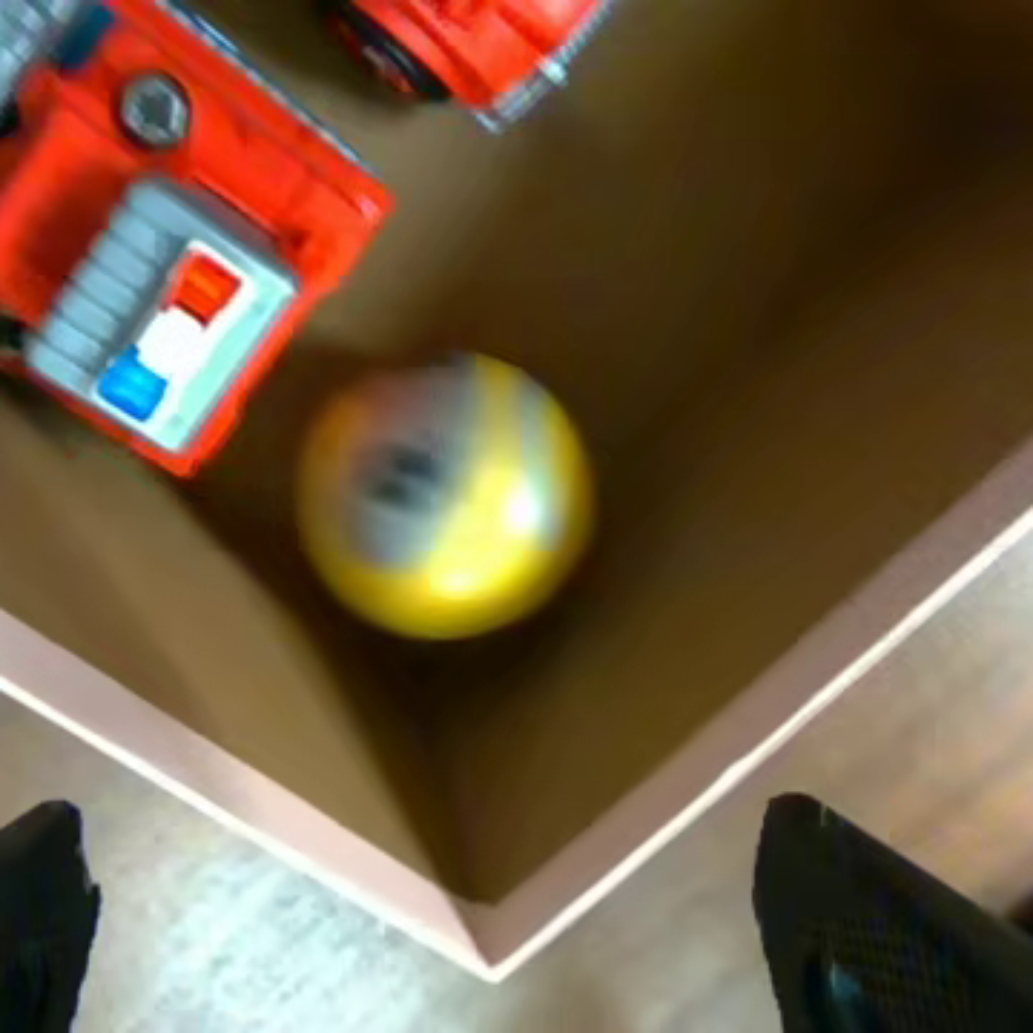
To swap the toy car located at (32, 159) and the yellow ball, which way should someone at the camera slide the toy car, right or left?
Answer: right
If you trim the photo inward from its left edge, which gets cut off first, the yellow ball or the toy car?
Answer: the toy car
Compared with the toy car, does the yellow ball have more room between it and the photo's bottom edge?
Answer: no
